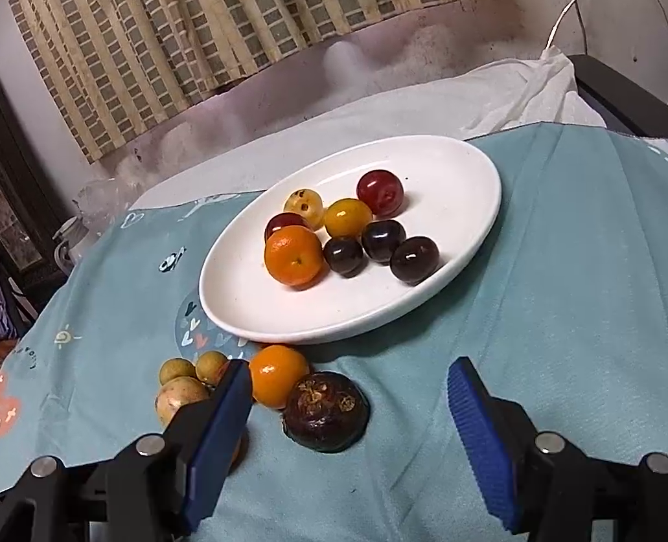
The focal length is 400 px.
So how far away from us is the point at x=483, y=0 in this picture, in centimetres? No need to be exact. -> 81 cm
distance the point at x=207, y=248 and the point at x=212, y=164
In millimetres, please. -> 341 mm
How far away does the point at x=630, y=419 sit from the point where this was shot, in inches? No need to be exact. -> 5 in
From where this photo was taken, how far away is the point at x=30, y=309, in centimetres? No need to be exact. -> 174 cm
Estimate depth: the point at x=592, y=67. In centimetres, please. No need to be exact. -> 42 cm
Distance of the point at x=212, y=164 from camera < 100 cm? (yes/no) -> yes
